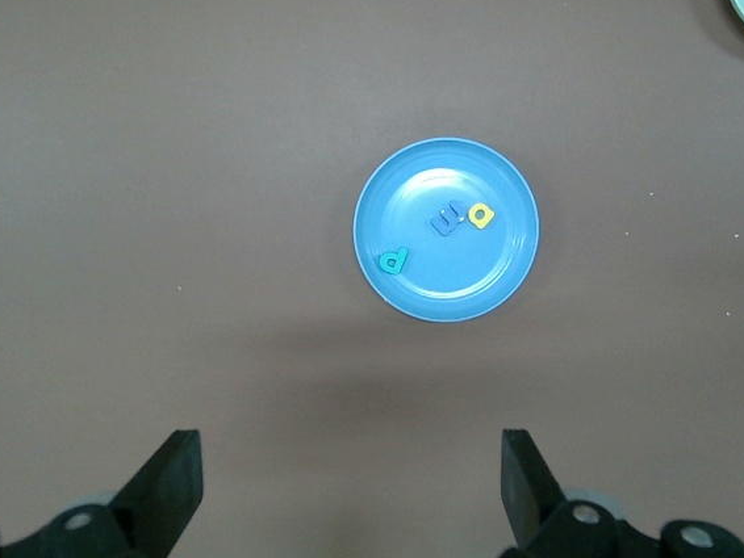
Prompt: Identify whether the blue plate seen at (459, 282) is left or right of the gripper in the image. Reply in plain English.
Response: Compared with the jaws, the blue plate seen at (459, 282) is off to the right.

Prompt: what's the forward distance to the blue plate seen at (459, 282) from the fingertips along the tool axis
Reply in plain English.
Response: In the pointing direction, the distance still to close between the jaws and the blue plate seen at (459, 282) is 40 centimetres.

